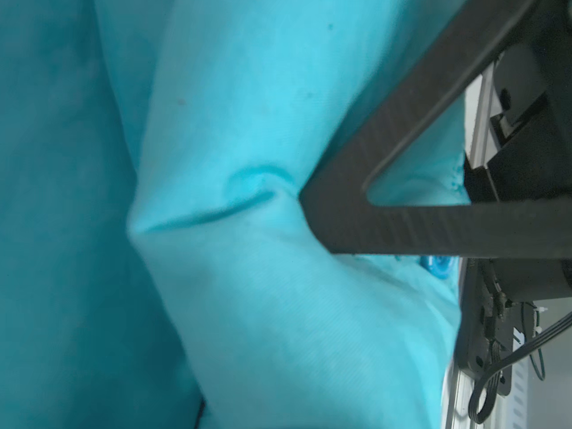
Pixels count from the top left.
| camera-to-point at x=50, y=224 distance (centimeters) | 10.4 |
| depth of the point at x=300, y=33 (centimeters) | 5.8 |
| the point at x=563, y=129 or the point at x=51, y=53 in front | point at x=563, y=129 |
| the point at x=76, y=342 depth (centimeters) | 10.2 |
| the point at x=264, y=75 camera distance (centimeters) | 5.8 |
